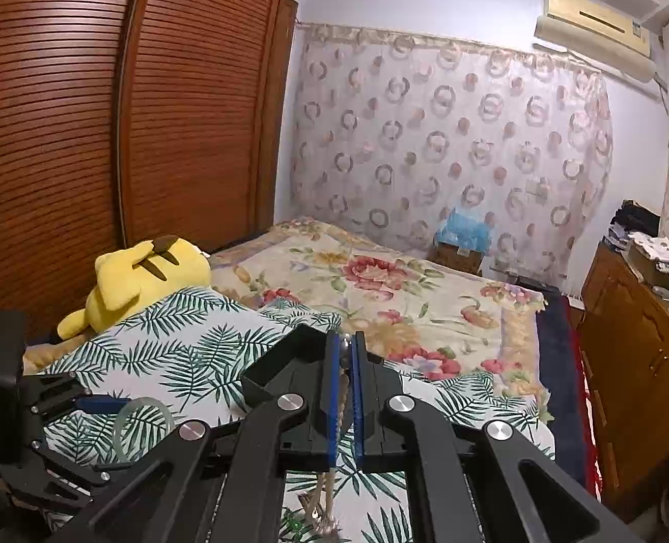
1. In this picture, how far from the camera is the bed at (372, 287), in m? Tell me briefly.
Somewhere near 1.22 meters.
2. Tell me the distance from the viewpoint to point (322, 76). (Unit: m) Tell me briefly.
About 2.00 meters.
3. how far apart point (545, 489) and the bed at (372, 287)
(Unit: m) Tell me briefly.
1.18 meters
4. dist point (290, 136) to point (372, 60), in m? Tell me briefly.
Best guess: 0.87 meters.
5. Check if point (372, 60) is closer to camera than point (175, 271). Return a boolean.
False
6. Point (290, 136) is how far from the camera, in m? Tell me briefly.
I'd say 2.29 meters.
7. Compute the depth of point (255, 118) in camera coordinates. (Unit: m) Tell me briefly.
I'd say 1.28 meters.
